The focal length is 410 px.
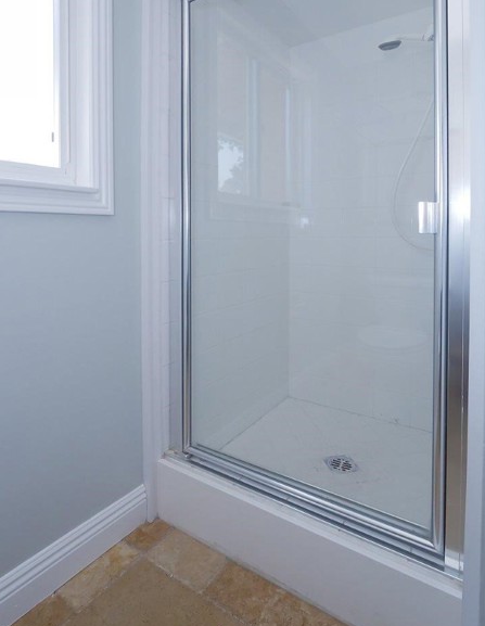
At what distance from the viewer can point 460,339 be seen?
104cm

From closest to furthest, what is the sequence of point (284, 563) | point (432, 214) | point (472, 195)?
point (472, 195) → point (432, 214) → point (284, 563)

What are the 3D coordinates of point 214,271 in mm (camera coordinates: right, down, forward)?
(-118, -174, 1737)

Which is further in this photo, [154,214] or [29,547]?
[154,214]

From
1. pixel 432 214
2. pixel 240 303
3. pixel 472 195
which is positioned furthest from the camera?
pixel 240 303

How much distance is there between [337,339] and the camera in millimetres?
2092

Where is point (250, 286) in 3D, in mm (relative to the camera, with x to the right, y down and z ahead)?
(37, -125, 1961)

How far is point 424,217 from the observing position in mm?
1089

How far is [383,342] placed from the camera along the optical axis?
195 cm

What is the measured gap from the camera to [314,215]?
2032mm

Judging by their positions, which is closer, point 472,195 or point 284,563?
point 472,195

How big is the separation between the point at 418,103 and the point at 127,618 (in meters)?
2.01

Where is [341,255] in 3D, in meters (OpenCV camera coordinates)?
(0.49, -0.29, 2.02)

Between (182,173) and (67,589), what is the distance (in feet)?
4.69

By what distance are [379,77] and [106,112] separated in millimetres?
1251

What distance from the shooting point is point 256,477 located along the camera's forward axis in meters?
1.43

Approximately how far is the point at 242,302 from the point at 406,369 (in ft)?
2.61

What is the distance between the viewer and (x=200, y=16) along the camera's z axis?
157cm

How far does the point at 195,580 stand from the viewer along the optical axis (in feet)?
4.25

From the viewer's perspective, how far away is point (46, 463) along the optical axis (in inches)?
48.7

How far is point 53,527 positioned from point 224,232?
1228 mm

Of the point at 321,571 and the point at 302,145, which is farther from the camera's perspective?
the point at 302,145

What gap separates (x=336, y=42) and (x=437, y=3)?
3.18 feet
